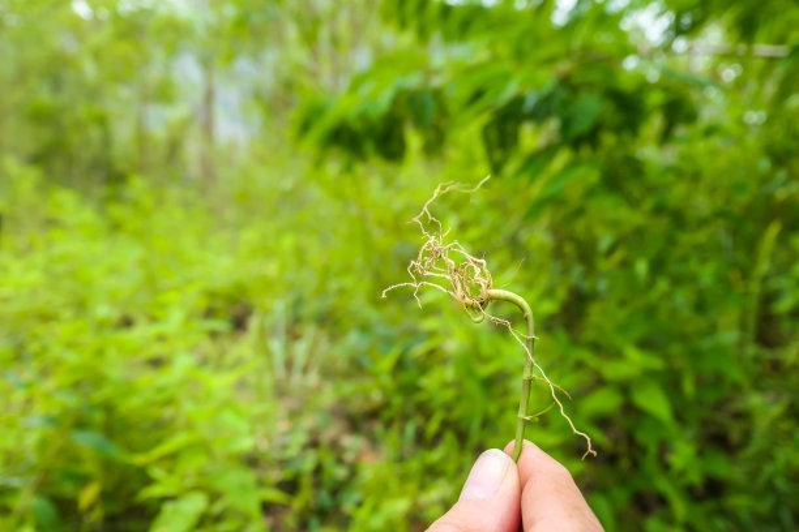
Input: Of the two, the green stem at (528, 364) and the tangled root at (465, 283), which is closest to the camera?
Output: the green stem
